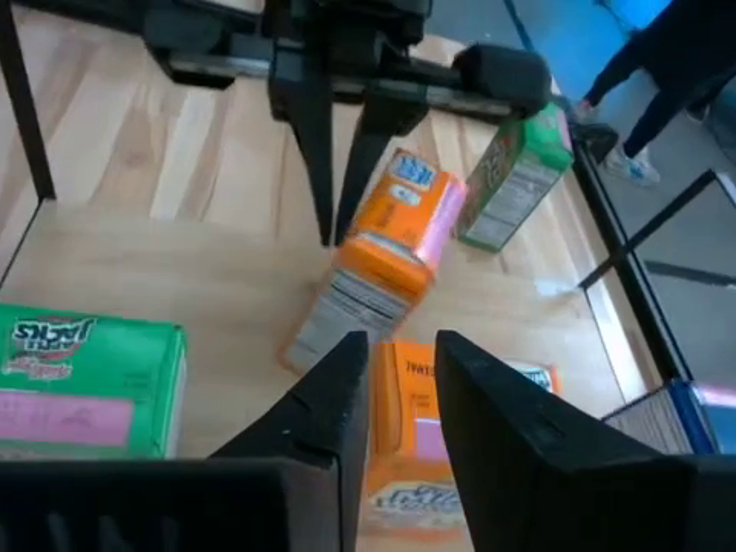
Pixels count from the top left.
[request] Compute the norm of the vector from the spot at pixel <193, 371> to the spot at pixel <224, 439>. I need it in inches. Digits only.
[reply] 1.6
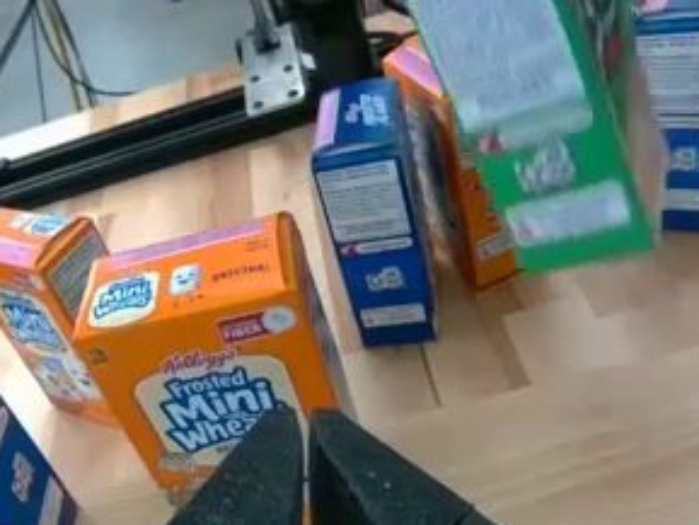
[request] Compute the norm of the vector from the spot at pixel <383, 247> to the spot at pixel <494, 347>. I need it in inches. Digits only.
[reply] 3.2
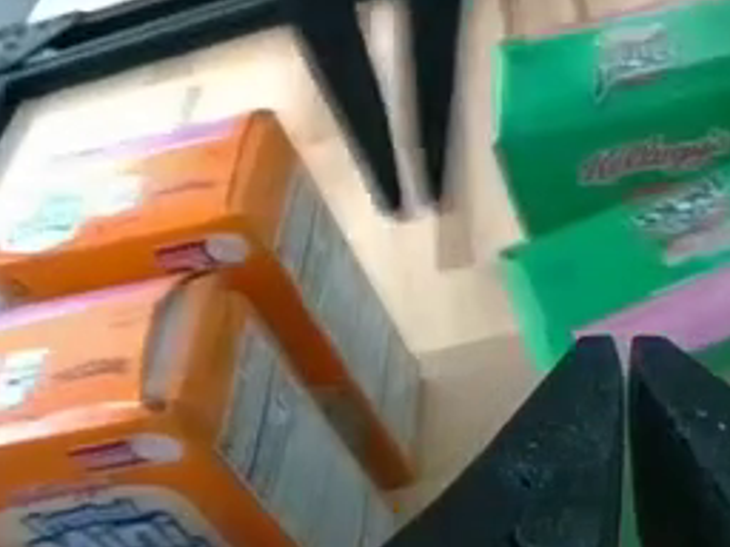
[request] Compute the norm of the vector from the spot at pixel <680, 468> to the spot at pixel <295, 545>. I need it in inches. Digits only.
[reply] 6.3
